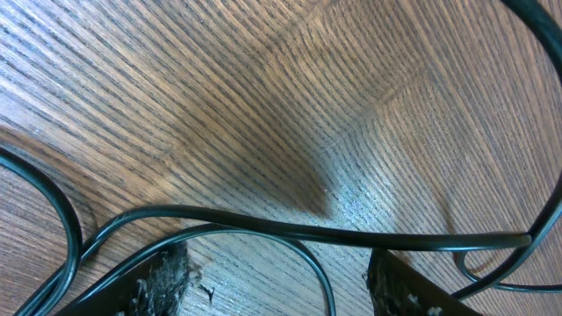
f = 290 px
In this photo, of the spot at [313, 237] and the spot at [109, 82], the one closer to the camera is the spot at [109, 82].
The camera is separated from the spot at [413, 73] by nine centimetres.
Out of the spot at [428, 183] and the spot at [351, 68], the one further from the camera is the spot at [428, 183].
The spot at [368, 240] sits nine centimetres from the camera.
